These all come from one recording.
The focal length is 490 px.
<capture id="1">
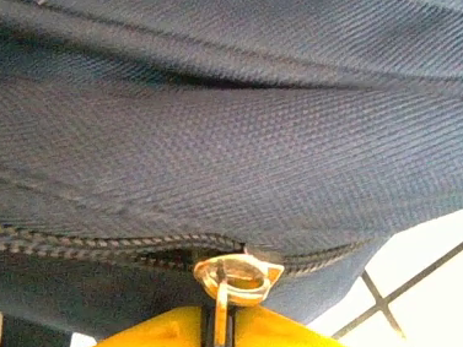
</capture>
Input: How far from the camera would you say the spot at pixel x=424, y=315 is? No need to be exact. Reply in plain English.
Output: Looks like 0.20 metres.
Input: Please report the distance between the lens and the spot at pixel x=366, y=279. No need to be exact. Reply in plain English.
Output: 0.20 metres or so.
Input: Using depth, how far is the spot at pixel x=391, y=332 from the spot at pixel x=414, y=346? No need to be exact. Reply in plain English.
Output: Straight line: 0.01 metres.
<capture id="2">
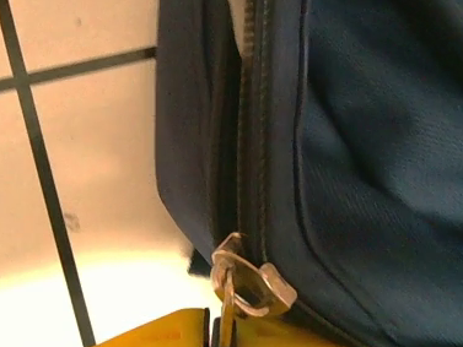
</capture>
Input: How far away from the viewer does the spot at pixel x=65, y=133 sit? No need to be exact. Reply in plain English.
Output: Its depth is about 0.14 metres.
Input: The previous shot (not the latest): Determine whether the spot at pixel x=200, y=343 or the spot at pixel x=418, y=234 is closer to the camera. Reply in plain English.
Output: Should be the spot at pixel x=200, y=343.
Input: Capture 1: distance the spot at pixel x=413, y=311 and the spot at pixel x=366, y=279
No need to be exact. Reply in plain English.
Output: Straight line: 0.02 metres.
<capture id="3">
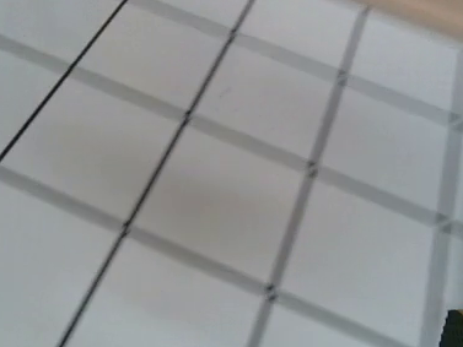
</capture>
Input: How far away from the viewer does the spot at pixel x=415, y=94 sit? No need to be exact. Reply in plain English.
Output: Somewhere near 0.41 metres.
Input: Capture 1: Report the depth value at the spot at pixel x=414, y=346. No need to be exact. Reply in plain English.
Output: Somewhere near 0.20 metres.
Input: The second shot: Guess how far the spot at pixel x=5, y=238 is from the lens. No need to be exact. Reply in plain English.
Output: The camera is 0.14 metres from the spot at pixel x=5, y=238.
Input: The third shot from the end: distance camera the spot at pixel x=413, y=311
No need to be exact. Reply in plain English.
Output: It's about 0.20 metres away.
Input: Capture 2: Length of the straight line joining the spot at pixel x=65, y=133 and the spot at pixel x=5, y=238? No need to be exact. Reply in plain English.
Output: 0.03 metres or so.
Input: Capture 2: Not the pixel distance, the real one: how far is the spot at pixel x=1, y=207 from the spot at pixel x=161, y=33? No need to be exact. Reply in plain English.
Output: 0.07 metres
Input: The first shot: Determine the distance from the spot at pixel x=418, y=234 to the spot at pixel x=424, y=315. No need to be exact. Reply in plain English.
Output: About 0.03 metres.
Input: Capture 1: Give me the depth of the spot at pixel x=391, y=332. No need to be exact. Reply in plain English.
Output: 0.20 metres from the camera.
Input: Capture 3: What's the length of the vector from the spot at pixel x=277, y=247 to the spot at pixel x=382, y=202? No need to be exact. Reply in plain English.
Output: I get 0.09 metres.
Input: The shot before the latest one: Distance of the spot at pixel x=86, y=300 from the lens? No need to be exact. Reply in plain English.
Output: 0.14 metres, roughly.
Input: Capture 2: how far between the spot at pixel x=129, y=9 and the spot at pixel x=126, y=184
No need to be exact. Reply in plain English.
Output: roughly 0.05 metres
